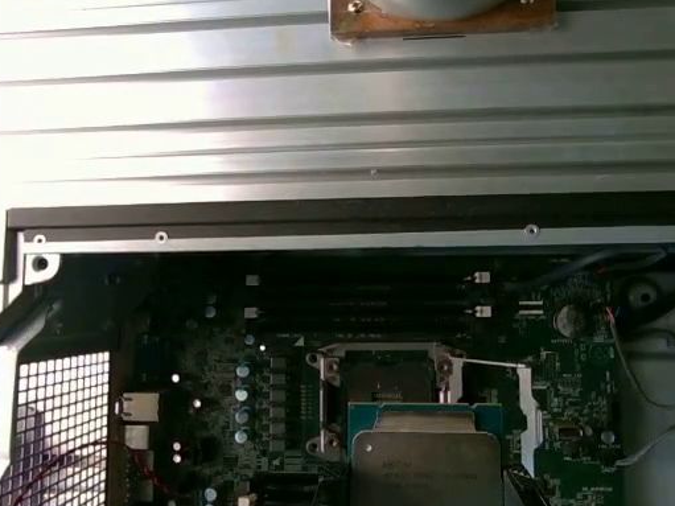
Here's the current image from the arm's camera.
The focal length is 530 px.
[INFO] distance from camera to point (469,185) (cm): 36.0
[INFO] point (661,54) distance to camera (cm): 34.9
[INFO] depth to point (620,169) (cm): 34.7
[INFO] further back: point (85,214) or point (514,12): point (514,12)
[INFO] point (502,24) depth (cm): 35.8
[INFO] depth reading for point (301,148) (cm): 37.7
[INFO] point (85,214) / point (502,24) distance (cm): 29.8
